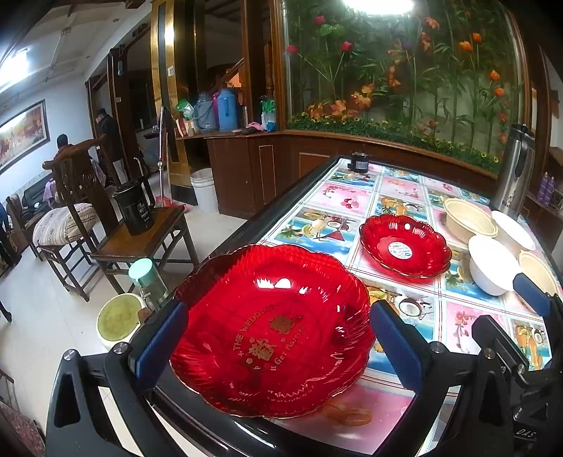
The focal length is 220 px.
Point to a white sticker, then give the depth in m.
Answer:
[404,246], 0.321 m

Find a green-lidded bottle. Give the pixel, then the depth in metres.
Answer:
(147, 281), 0.387 metres

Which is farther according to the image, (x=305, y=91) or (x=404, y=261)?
(x=305, y=91)

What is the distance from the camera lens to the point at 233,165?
1.559 metres

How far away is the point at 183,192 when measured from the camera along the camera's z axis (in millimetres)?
2067

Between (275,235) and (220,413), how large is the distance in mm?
281

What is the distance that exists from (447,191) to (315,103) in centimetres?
109.8

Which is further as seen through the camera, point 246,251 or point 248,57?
point 248,57

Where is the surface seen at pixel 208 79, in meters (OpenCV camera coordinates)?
(-0.705, -1.598, 1.664)

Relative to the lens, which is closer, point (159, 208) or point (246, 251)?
point (246, 251)

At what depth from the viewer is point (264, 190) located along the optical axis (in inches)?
64.41

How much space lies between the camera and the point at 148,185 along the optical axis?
0.918 metres

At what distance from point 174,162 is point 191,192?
0.381m

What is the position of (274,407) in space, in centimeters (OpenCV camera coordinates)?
(-0.3, 12.4, 12.3)

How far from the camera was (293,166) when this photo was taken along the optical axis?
1.514 m

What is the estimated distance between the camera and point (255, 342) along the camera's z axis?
8.15 inches

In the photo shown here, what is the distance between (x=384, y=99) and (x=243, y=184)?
1186mm

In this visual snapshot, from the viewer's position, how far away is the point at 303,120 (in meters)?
1.350

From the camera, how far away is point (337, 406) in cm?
14.4
